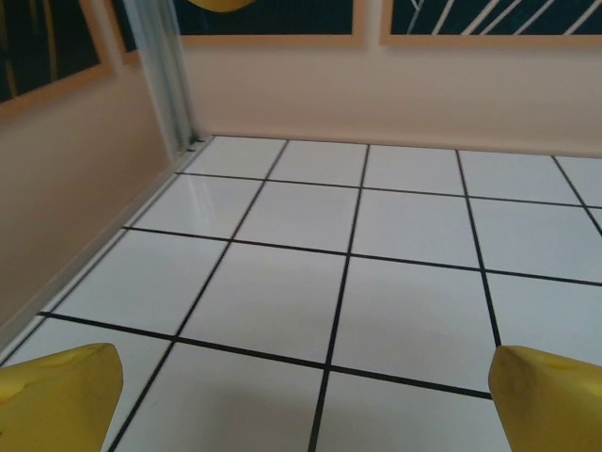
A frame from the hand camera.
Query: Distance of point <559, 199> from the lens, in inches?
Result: About 13.4 in.
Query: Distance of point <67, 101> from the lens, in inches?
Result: About 14.0 in.
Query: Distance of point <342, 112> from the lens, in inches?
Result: About 19.0 in.
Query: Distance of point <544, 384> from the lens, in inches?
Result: About 3.0 in.
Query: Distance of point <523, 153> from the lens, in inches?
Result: About 18.0 in.
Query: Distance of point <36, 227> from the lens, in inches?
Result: About 12.8 in.
